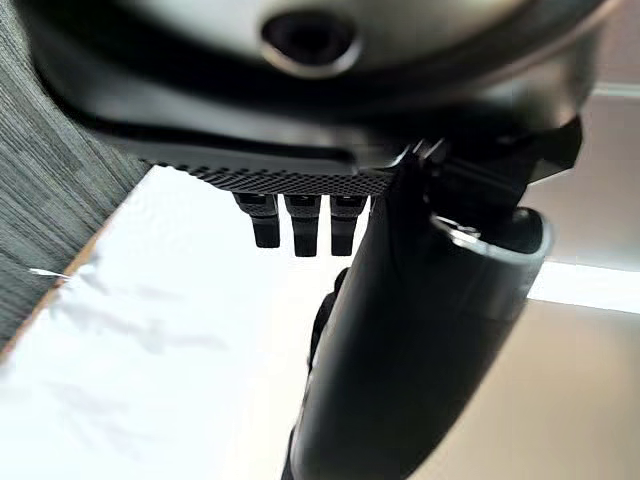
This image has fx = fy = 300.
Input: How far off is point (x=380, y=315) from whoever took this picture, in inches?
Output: 2.4 inches
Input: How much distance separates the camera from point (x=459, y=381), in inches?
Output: 2.5 inches
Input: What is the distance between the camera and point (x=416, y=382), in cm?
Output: 6.3 centimeters
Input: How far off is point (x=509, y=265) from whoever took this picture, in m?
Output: 0.053 meters
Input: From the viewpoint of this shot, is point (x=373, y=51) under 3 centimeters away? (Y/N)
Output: N
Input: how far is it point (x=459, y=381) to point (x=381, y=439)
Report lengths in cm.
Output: 2.4 centimeters
